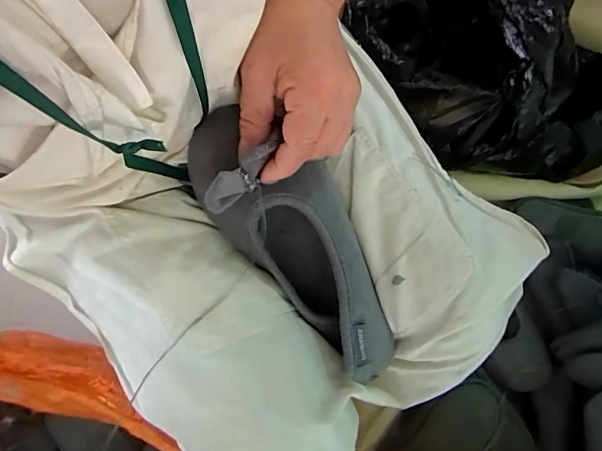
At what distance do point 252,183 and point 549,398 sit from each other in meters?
0.624

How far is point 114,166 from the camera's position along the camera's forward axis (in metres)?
0.288

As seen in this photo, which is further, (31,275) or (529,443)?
(529,443)

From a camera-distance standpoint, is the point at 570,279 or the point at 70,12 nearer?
the point at 70,12

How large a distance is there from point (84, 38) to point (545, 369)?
72.7 cm

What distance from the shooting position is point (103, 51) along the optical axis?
199 mm

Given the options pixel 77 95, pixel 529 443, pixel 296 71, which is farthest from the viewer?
pixel 529 443

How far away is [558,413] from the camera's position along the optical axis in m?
0.651

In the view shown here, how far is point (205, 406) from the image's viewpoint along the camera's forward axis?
298 millimetres

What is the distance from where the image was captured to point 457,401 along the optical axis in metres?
0.665

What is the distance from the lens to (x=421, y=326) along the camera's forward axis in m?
0.332

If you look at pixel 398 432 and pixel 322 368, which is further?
pixel 398 432

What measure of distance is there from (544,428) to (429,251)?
516mm

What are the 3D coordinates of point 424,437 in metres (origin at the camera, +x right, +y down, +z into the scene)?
(0.199, 0.343, 0.685)

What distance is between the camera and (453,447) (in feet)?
2.143

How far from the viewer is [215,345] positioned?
0.298 m

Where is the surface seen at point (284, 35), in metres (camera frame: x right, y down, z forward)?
(-0.010, -0.117, 0.261)

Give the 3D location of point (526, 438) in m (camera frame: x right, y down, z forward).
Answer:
(0.339, 0.321, 0.639)

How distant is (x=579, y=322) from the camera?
26.80 inches

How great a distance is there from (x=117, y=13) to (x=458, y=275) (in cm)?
27.7

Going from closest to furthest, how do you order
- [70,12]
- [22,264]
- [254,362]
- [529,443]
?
[70,12] < [254,362] < [22,264] < [529,443]

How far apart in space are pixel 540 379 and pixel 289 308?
51.9cm

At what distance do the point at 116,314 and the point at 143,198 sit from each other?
92mm
